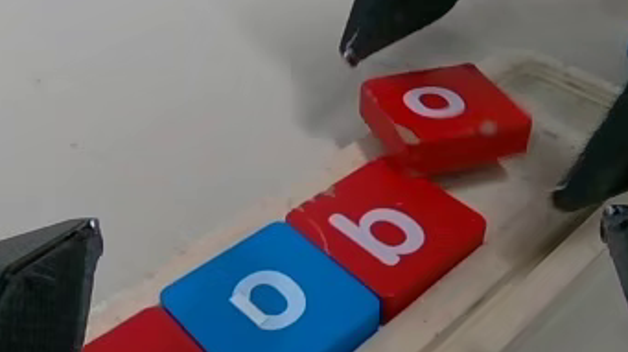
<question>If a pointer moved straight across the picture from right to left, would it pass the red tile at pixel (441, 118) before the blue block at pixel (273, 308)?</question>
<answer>yes</answer>
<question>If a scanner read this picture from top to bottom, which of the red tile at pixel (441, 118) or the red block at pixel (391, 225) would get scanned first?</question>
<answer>the red tile</answer>
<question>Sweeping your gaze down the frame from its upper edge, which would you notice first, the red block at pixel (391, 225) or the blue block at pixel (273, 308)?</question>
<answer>the red block</answer>
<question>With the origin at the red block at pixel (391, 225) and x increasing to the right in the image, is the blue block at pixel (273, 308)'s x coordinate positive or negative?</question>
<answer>negative</answer>
